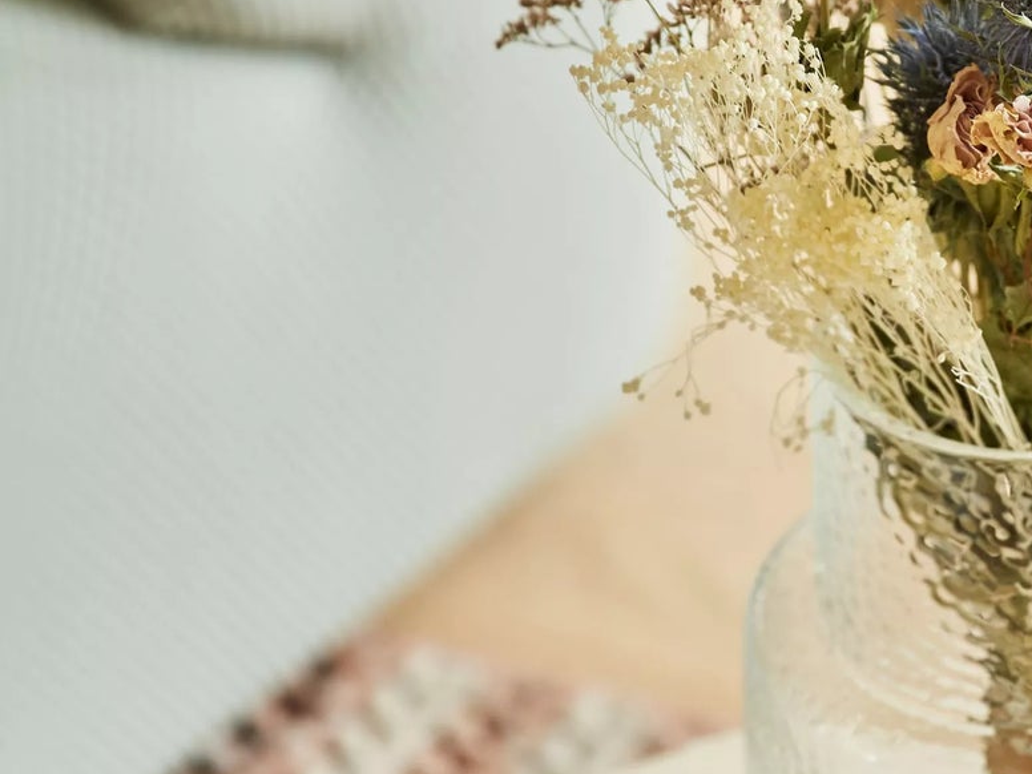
The segment joining the white gypsophila cluster at 802,217 and the spot at pixel 65,97 has a length of 47 cm.
Straight-line distance, the spot at pixel 762,32 to the spot at pixel 782,136: 3 cm.
The z-distance from the camera to the white gypsophila cluster at 802,217 is 90 cm.
From where the picture was taken, the spot at pixel 782,136 is about 90 cm away.
